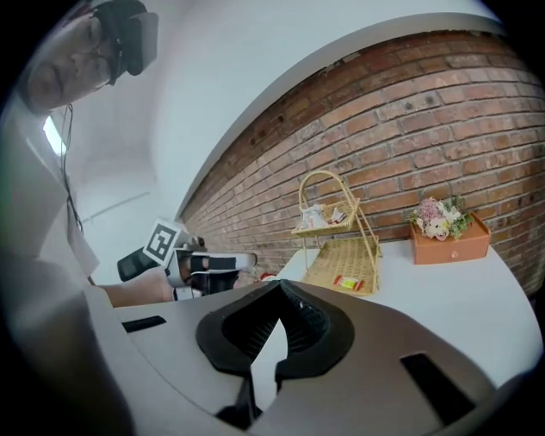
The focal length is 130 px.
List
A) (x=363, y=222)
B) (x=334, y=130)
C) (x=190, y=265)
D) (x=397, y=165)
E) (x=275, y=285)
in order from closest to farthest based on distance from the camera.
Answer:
(x=275, y=285) < (x=190, y=265) < (x=397, y=165) < (x=334, y=130) < (x=363, y=222)

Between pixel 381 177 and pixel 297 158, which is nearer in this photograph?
pixel 381 177

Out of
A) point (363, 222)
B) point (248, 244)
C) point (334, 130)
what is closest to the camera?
point (334, 130)

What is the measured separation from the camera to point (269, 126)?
52.4 cm

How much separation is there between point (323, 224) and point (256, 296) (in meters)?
0.276

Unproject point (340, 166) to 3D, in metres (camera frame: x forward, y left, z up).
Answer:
(0.423, -0.248, 0.189)

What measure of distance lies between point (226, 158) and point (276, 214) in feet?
1.615

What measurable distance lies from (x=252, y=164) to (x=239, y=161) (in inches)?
4.22

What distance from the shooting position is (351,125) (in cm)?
34.0

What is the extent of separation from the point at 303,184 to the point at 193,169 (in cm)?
83.0

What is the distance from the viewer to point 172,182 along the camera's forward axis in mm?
1227

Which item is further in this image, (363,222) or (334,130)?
(363,222)

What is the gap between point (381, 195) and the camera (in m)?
0.366

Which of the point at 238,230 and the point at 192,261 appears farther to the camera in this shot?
the point at 238,230

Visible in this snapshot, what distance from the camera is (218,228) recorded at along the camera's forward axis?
1253 mm

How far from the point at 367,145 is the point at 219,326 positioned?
1.743 feet

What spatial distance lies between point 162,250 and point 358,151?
57.6cm

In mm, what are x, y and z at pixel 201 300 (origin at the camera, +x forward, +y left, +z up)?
(65, 43, -49)

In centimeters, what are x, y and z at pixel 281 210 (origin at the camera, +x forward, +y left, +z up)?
(67.4, -4.5, 3.8)

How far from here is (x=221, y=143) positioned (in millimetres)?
590

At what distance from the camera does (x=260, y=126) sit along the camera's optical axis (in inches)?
21.59

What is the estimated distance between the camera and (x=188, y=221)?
1913mm

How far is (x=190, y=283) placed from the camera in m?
0.176
